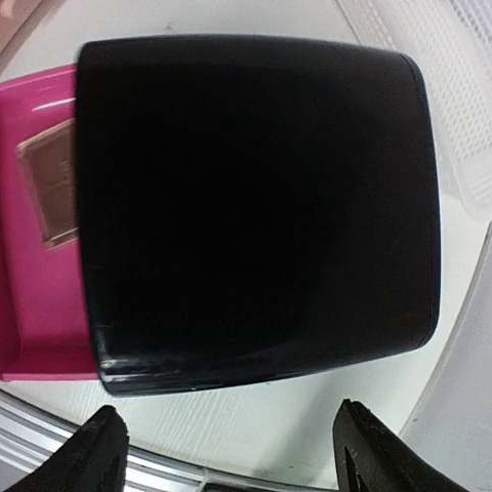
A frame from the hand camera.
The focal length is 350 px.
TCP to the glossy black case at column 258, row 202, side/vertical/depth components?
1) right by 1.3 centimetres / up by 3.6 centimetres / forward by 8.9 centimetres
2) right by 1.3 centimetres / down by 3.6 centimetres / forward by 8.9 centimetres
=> 1)
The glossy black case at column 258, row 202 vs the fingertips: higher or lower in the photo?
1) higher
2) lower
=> 1)
